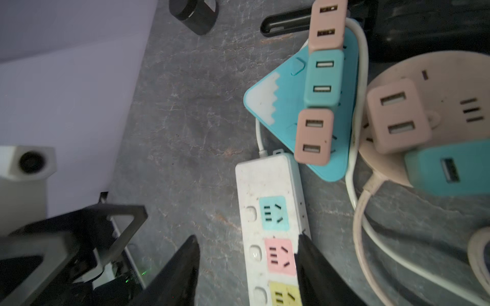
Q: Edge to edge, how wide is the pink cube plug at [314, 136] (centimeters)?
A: Just about 2.6 centimeters.
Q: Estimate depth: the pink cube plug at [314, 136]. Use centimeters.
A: It's 13.2 centimeters away.
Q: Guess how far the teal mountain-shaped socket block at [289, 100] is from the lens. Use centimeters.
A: Around 18.4 centimeters.
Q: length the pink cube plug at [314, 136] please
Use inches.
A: My estimate is 1.6 inches.
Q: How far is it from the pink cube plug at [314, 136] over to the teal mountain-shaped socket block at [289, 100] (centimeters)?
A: About 6.6 centimeters, straight-line.
